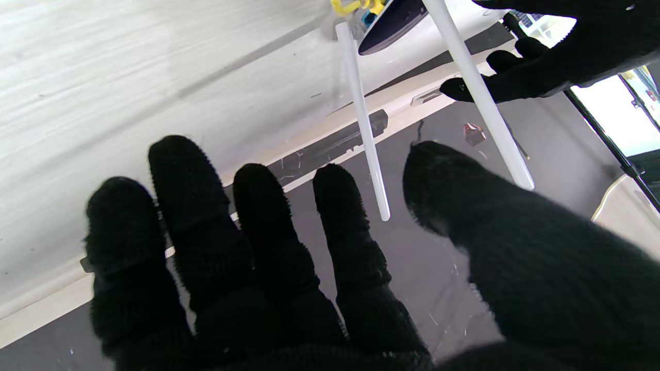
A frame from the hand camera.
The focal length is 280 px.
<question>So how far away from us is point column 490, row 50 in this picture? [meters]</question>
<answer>0.795</answer>
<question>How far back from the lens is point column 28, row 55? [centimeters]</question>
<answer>12.5</answer>
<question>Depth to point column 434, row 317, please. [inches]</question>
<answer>20.9</answer>
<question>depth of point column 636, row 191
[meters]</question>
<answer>0.814</answer>
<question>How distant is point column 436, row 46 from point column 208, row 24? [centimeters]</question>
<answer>54.7</answer>
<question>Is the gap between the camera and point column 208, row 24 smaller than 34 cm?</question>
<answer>Yes</answer>
